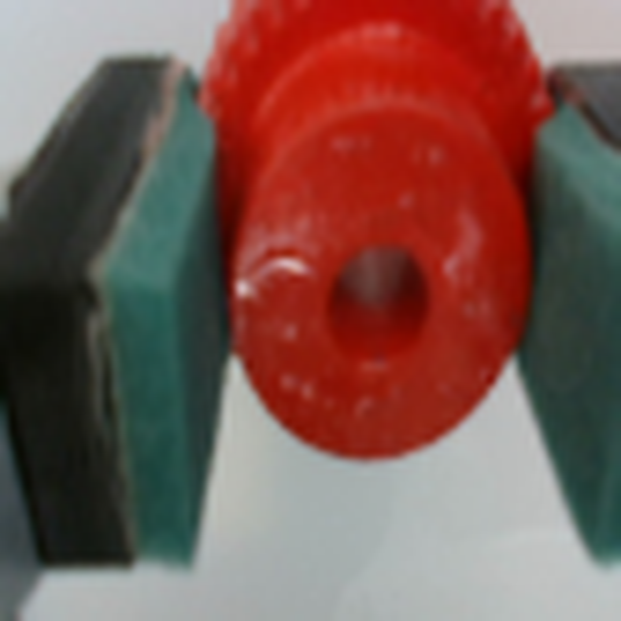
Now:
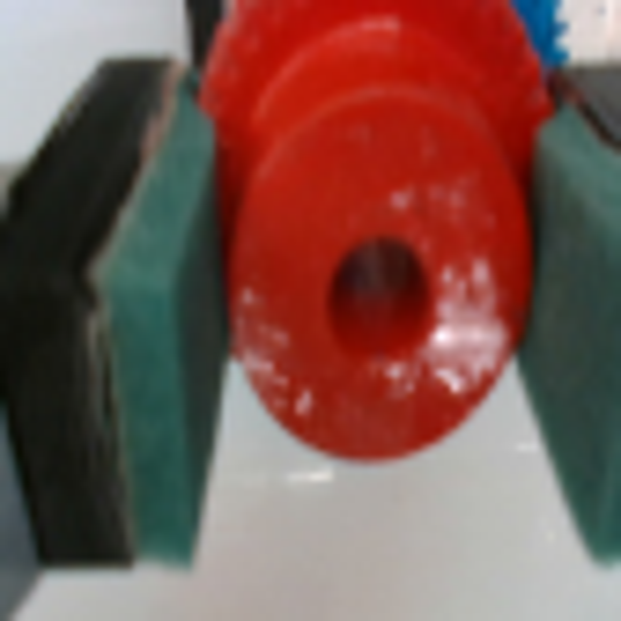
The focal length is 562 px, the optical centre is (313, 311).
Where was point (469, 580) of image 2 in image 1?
out of view
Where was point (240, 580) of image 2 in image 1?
out of view
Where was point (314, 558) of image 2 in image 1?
out of view
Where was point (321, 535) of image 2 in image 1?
out of view
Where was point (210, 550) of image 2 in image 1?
out of view
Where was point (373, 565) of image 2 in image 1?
out of view
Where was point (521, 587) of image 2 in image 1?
out of view
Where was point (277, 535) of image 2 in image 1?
out of view
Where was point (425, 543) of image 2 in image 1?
out of view
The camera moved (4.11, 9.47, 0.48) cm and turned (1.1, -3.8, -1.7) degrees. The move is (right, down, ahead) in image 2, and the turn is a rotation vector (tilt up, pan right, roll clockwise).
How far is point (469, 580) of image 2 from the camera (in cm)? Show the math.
In image 1: out of view, so can't triangulate
Depth by eye ≈ 39.7 cm
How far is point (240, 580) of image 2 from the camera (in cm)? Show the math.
In image 1: out of view, so can't triangulate
Depth by eye ≈ 39.6 cm
